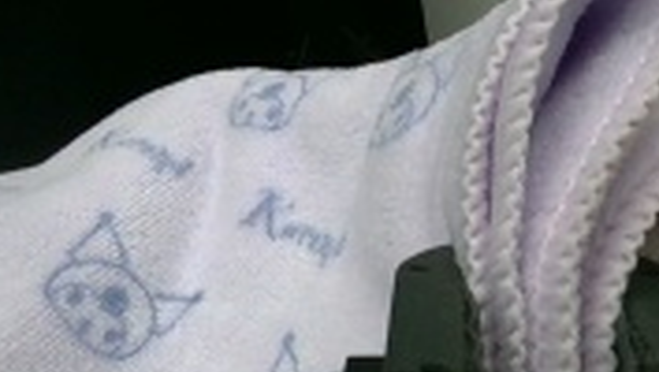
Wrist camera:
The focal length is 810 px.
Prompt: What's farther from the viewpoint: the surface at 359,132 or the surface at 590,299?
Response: the surface at 359,132

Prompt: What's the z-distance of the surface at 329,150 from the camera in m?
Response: 0.161 m

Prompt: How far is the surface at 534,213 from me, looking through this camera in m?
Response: 0.089 m

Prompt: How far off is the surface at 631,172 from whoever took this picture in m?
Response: 0.089 m

